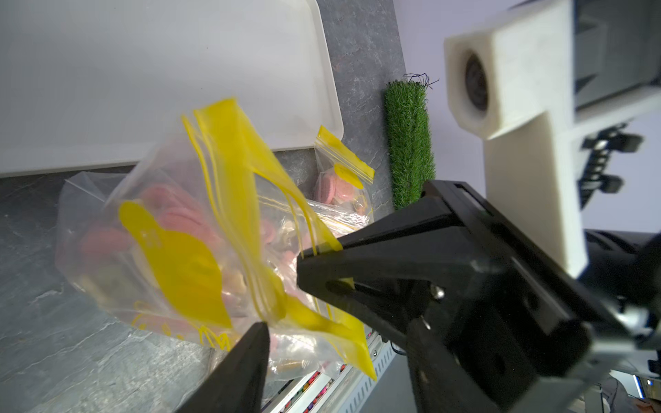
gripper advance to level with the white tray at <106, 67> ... 0.16 metres
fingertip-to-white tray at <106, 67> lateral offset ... 0.19 metres left
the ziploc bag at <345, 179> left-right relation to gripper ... right
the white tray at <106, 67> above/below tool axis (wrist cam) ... 0.10 metres up
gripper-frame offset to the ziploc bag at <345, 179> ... 0.02 metres right; 0.04 metres down; 0.25 metres forward
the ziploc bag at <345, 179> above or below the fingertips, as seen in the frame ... above
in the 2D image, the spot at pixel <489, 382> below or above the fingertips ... below
